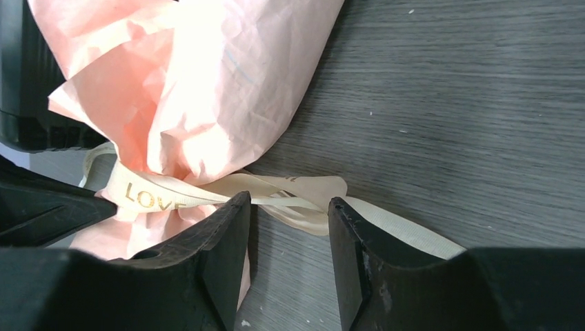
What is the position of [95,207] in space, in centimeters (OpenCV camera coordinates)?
(-16.8, 3.4, 25.0)

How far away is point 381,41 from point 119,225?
0.808 ft

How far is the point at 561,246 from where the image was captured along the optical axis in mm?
132

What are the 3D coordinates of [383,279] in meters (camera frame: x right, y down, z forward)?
(0.018, 0.022, 0.059)

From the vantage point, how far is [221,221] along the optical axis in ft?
0.34

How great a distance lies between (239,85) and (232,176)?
0.07 metres

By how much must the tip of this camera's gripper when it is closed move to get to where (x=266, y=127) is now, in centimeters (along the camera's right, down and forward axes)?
(-1.2, -3.8, 1.7)

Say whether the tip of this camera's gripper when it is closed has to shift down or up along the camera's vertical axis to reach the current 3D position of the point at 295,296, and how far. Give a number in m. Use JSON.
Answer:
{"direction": "down", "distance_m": 0.079}

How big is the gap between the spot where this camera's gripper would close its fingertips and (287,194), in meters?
0.04

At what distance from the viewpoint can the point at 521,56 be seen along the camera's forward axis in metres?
0.14

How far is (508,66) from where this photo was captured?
138mm

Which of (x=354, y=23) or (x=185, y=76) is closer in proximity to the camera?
(x=185, y=76)

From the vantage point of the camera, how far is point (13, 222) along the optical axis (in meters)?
0.23

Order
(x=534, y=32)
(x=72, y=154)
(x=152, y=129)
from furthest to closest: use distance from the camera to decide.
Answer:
1. (x=72, y=154)
2. (x=152, y=129)
3. (x=534, y=32)

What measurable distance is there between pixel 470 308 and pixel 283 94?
0.14 metres

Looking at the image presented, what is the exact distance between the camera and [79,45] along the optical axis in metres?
0.20

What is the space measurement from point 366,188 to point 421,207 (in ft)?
0.11

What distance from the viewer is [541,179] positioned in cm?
13.4

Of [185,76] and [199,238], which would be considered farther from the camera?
[185,76]

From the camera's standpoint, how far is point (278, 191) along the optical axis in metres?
0.19

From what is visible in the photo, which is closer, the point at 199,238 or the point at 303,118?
the point at 199,238

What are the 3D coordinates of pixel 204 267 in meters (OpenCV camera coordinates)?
(-0.022, 0.025, 0.072)

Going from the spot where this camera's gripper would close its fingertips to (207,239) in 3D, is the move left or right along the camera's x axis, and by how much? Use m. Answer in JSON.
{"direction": "left", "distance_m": 0.022}

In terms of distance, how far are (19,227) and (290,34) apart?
254 millimetres

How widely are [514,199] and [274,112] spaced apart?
0.417 ft

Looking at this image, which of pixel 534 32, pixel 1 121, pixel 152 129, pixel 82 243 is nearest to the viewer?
pixel 534 32

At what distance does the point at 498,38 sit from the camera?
0.457 ft
